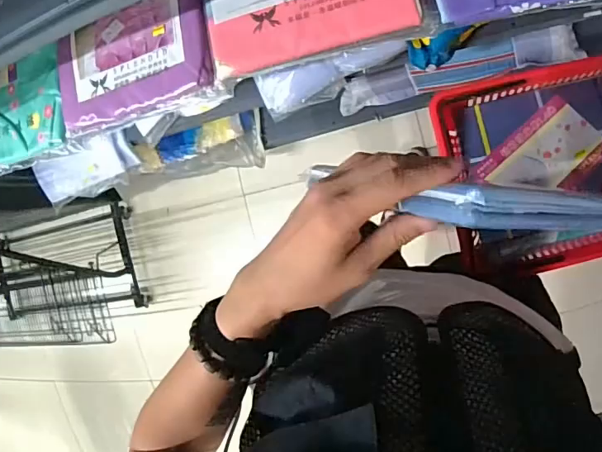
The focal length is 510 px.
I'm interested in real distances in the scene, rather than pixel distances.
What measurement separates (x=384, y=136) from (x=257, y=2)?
35.34 inches

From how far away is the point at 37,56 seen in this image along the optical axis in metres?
0.763

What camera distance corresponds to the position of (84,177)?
1214 millimetres

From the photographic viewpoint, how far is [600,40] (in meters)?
1.204

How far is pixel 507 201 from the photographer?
0.295 m

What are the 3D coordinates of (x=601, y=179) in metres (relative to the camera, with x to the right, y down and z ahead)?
(0.480, -0.062, 0.712)

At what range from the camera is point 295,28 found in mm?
604

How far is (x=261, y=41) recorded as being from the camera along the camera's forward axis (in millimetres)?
618

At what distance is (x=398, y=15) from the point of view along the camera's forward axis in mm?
574

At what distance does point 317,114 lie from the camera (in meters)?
1.397

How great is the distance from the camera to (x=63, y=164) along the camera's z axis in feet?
4.031

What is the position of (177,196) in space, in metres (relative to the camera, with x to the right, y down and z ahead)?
(-0.426, -0.092, 1.710)

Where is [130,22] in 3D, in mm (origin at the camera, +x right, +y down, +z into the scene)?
(-268, -293, 695)
